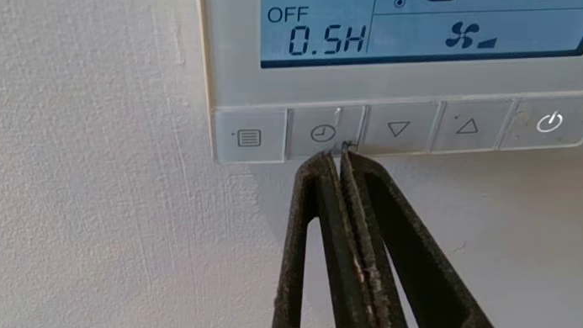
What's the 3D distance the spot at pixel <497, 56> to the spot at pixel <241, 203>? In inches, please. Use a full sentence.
In the real scene, the spot at pixel <497, 56> and the spot at pixel <241, 203> are separated by 3.0 in, point to point.
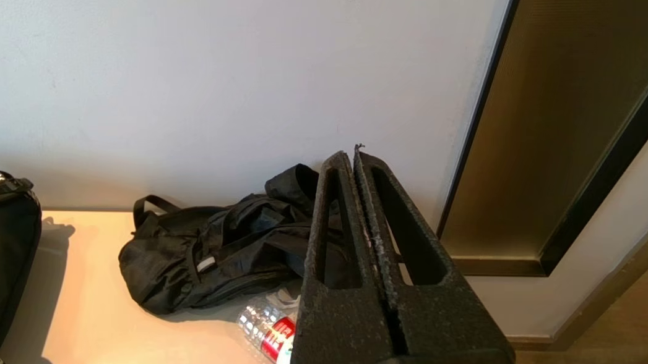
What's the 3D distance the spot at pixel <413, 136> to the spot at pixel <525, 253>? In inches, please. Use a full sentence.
In the real scene, the spot at pixel <413, 136> and the spot at pixel <525, 253> are separated by 19.6 in, point to point.
